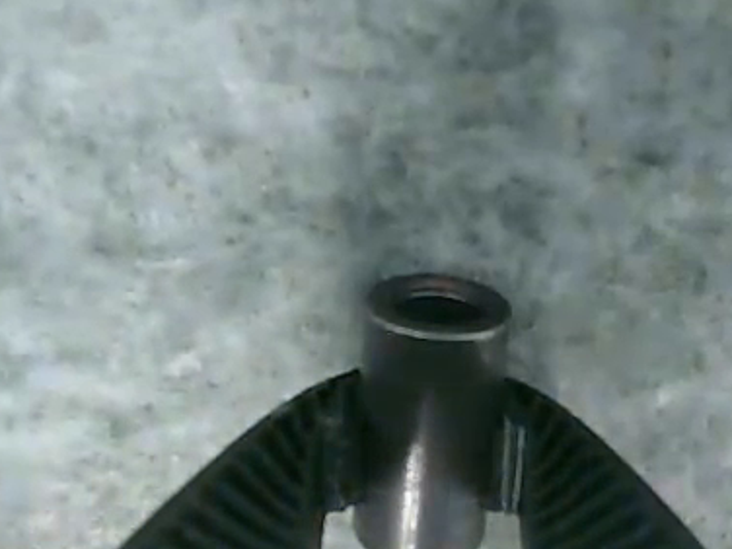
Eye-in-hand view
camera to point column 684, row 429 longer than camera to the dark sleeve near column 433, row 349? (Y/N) Y
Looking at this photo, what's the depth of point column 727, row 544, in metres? 0.135 metres from the camera.
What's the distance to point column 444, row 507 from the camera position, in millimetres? 114 millimetres from the camera.
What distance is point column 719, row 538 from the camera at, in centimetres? Estimated at 13.5 centimetres.
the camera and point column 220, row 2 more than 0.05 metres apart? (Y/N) Y
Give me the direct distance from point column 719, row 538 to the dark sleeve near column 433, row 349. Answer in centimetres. About 6.6 centimetres.
